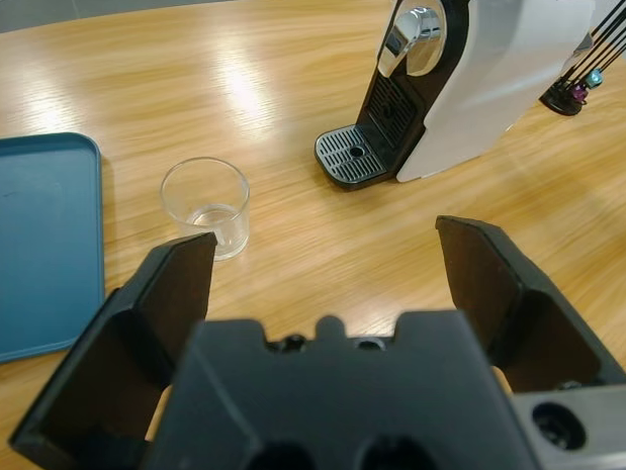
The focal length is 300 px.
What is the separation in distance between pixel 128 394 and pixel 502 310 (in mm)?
101

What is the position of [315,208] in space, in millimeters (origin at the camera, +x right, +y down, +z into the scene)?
(3, -32, 371)

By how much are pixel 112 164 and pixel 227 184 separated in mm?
143

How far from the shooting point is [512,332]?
7.9 cm

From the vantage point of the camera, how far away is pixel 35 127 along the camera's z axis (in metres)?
0.353

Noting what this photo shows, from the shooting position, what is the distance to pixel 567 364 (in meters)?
0.063

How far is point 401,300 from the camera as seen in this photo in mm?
335

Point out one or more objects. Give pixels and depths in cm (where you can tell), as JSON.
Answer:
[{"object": "machine", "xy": [467, 76], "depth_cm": 26.8}, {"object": "glass", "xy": [204, 205]}, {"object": "teal tray", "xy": [36, 248], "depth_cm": 29.1}]

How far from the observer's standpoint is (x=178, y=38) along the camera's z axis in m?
0.464

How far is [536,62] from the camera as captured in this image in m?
0.300

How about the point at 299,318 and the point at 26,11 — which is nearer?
the point at 299,318

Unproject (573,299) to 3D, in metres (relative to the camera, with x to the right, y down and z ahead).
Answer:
(0.344, 0.085, 0.378)

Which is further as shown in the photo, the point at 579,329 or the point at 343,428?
the point at 579,329

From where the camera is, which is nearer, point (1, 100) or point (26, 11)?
point (1, 100)

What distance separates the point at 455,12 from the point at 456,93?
0.208 feet

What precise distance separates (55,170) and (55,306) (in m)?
0.153

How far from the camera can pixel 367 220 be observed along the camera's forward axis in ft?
1.236

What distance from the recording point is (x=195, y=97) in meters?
0.418
